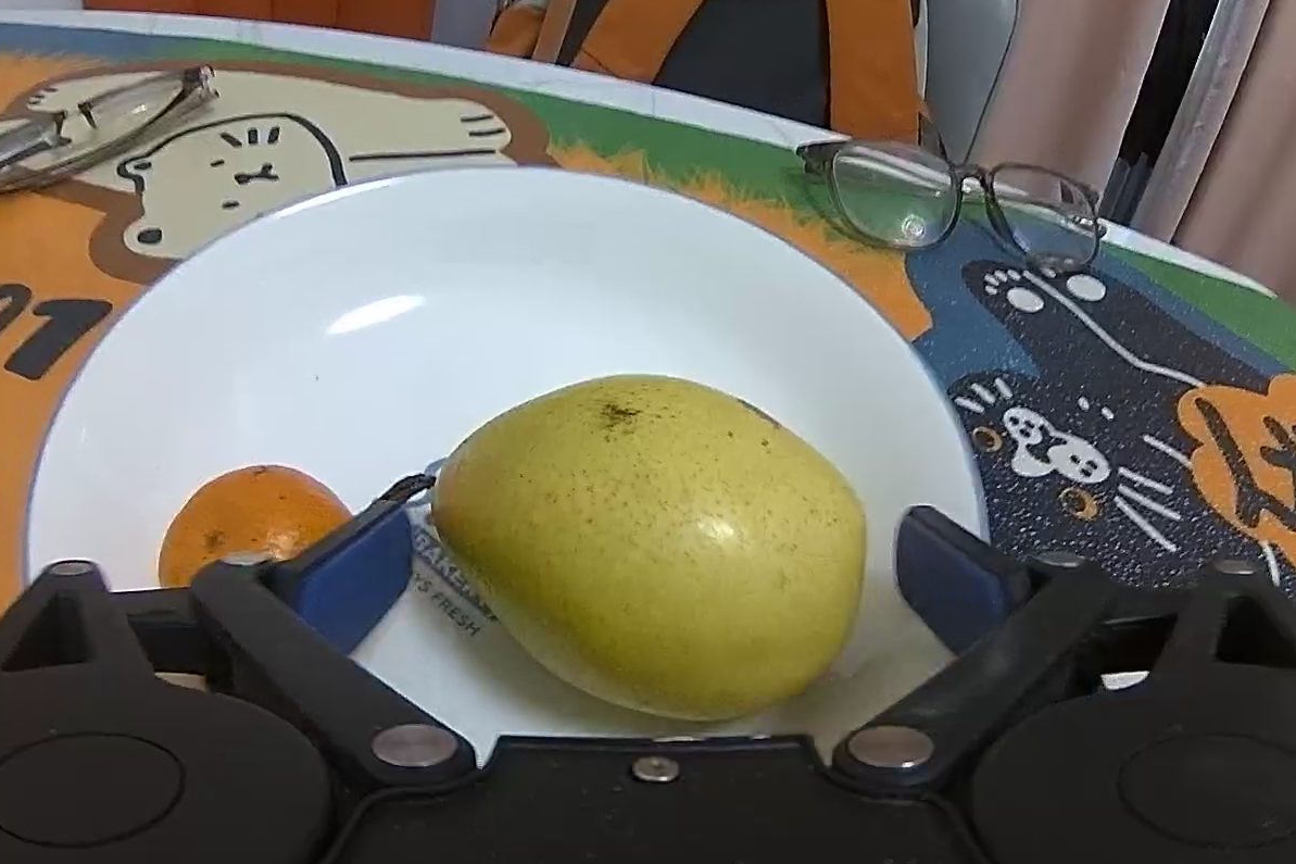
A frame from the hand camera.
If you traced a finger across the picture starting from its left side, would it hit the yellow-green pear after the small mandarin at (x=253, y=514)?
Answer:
yes
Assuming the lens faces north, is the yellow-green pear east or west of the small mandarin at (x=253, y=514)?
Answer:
east
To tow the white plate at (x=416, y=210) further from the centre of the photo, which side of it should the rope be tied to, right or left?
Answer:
left
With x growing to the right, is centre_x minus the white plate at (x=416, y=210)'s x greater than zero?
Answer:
yes
